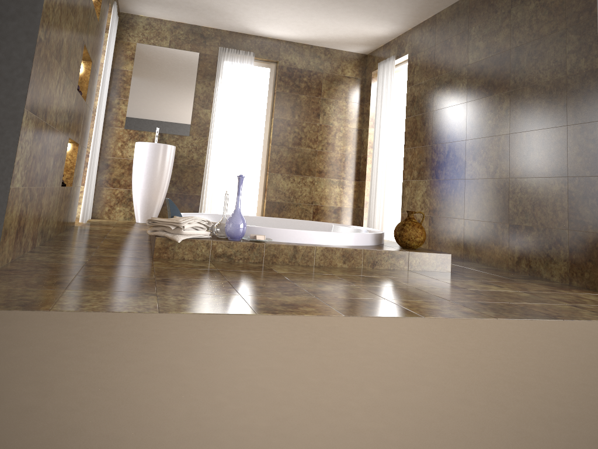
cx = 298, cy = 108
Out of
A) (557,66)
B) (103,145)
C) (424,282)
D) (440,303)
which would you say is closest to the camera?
(440,303)

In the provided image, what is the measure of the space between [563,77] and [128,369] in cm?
347

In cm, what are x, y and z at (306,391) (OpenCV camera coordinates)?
(2, 62, 110)

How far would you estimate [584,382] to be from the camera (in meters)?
1.33

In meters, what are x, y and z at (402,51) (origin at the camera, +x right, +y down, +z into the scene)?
(1.25, -0.68, 6.11)

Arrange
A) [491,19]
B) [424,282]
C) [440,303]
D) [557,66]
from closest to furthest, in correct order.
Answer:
[440,303]
[424,282]
[557,66]
[491,19]

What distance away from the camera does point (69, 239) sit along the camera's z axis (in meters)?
3.51

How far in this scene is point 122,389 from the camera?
3.38ft

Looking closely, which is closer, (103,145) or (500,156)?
(500,156)

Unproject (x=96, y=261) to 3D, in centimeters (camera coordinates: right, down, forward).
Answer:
(-107, 81, 268)

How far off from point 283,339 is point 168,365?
0.40 meters

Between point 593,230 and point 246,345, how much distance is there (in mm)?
2726

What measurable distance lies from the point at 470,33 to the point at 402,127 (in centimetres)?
217

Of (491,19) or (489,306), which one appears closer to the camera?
(489,306)

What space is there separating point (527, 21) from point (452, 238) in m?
2.03

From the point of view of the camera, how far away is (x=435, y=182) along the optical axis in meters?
5.05

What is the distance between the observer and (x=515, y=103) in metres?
4.07

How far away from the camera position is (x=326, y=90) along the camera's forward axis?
6.89 metres

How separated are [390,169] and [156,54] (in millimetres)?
3344

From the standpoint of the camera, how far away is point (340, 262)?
10.8ft

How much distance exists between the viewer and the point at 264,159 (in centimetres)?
660

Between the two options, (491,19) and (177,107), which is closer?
(491,19)

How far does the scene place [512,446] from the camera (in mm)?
922
